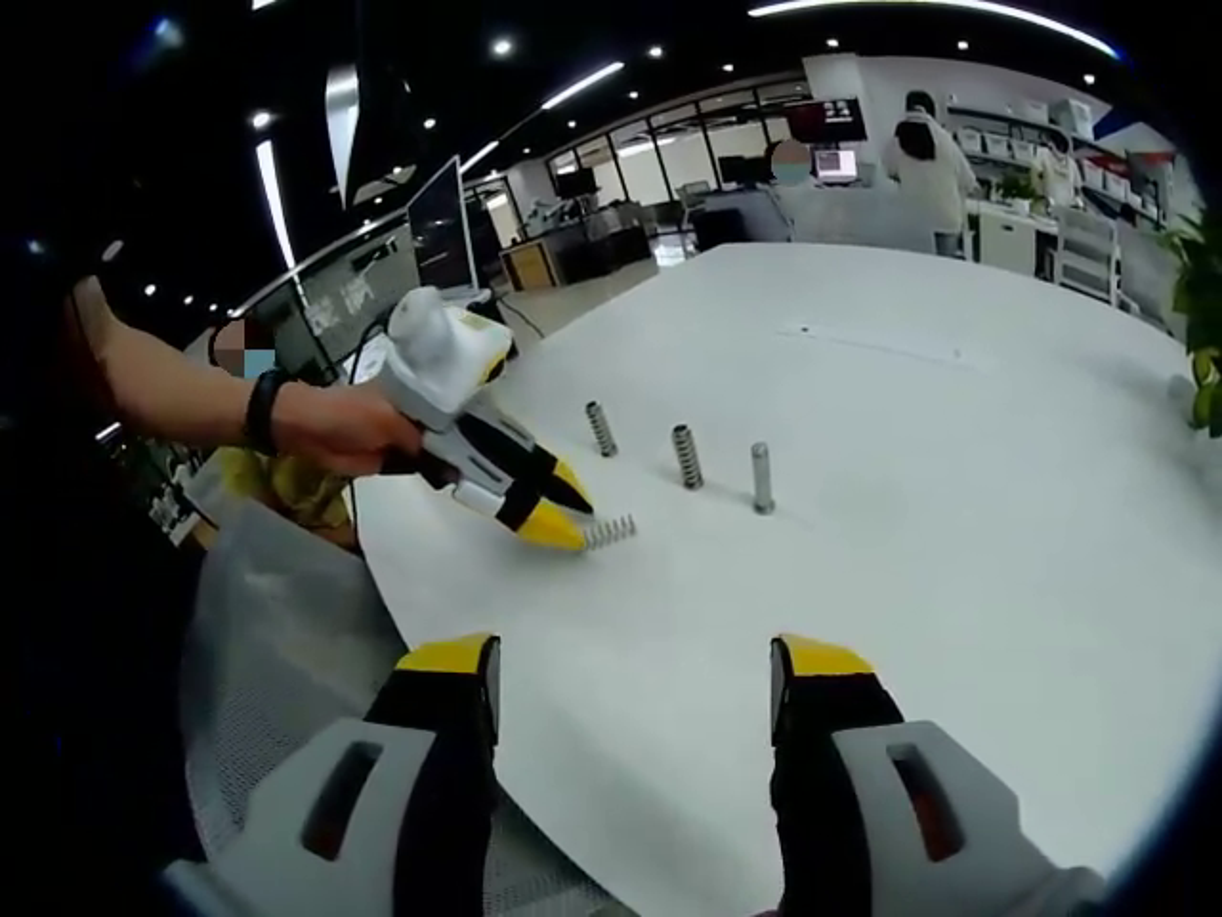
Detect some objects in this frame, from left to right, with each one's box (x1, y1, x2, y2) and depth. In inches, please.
black computer monitor: [407, 157, 477, 288], 22.1 in
wooden desk: [500, 241, 559, 290], 187.6 in
black computer monitor: [556, 168, 598, 201], 166.2 in
black computer monitor: [718, 155, 747, 183], 163.3 in
silver metal bolt: [750, 441, 775, 514], 11.3 in
white chair: [781, 187, 936, 254], 33.0 in

